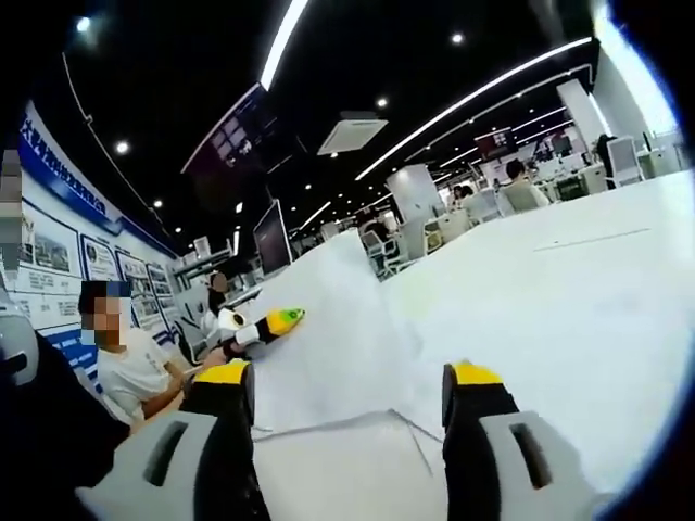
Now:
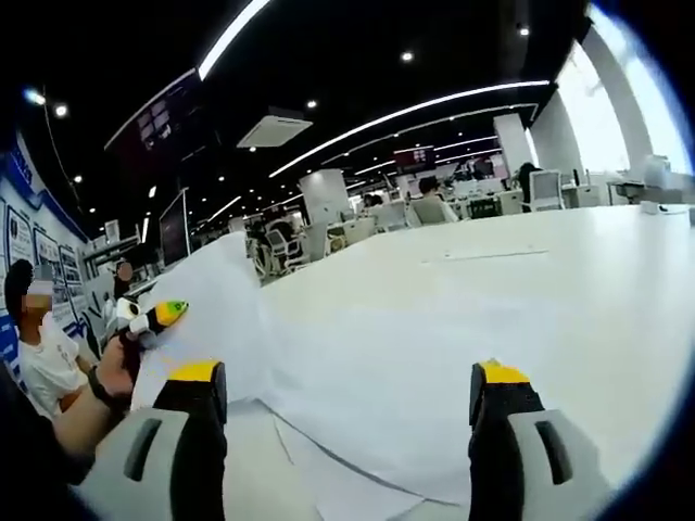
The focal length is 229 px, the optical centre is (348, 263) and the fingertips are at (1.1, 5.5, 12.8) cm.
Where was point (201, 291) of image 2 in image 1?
[317, 296]
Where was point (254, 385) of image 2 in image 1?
[389, 395]
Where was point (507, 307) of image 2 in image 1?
[622, 293]
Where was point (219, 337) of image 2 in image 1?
[342, 344]
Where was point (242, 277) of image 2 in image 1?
[362, 277]
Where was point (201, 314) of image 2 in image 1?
[319, 321]
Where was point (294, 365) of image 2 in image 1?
[429, 368]
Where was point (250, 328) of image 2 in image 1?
[377, 332]
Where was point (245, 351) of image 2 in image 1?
[375, 357]
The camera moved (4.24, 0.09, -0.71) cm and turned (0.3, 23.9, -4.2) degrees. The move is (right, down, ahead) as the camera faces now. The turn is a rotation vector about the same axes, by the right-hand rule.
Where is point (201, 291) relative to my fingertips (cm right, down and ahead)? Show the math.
In image 1: (317, 296)
Lens distortion: too large to triangulate
Estimated depth: about 26.9 cm
Right of the camera: about -20.3 cm
Down from the camera: about 3.8 cm
From the fingertips = (right, down, depth) - fingertips = (-20.3, 3.8, 26.9) - (1.1, 5.5, 12.8) = (-21.4, -1.7, 14.1) cm
Is that point where the fingertips would close? no
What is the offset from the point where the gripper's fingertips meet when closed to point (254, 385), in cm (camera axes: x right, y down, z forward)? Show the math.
In image 1: (389, 395)
Lens distortion: too large to triangulate
Estimated depth: about 18.8 cm
Right of the camera: about -9.2 cm
Down from the camera: about 12.0 cm
From the fingertips = (right, down, depth) - fingertips = (-9.2, 12.0, 18.8) - (1.1, 5.5, 12.8) = (-10.3, 6.5, 6.0) cm
Is that point where the fingertips would close? no
